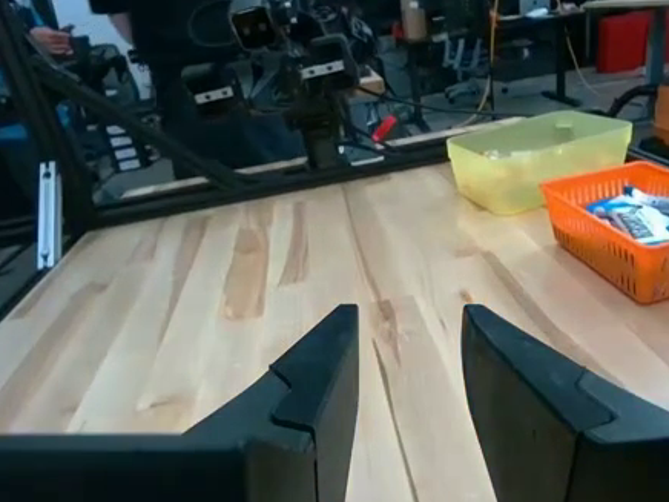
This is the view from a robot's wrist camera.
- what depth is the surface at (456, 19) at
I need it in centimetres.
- 428.0 cm.
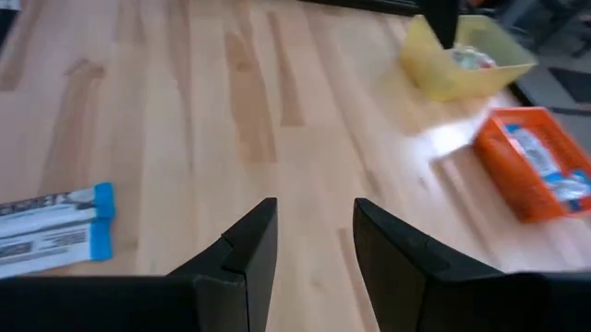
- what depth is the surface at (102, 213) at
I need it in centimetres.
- 24.0 cm.
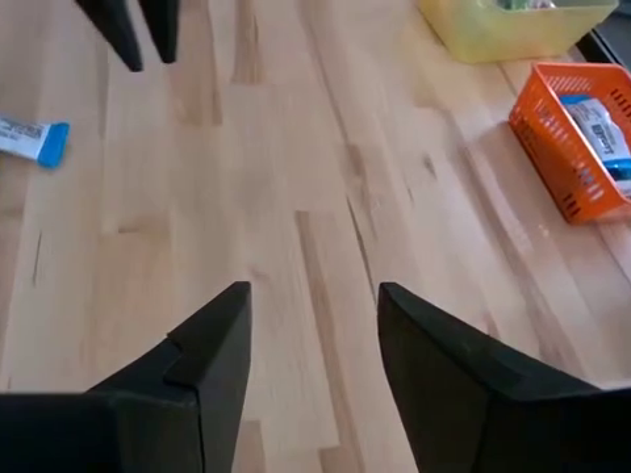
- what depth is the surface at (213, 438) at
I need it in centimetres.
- 6.7 cm.
